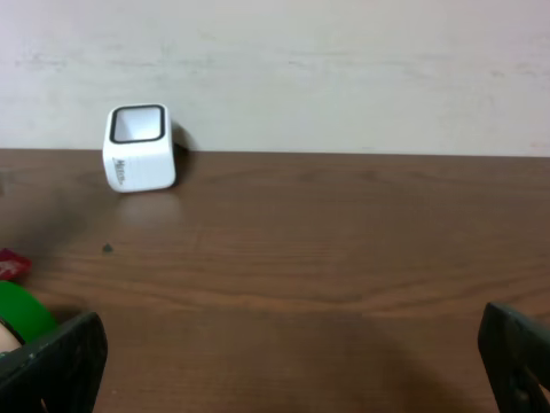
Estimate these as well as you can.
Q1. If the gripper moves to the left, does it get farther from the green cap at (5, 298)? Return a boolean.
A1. false

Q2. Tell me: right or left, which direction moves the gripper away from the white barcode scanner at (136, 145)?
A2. right

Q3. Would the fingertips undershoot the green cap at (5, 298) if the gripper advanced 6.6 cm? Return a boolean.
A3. true

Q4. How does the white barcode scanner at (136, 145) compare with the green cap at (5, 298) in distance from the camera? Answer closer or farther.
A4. farther

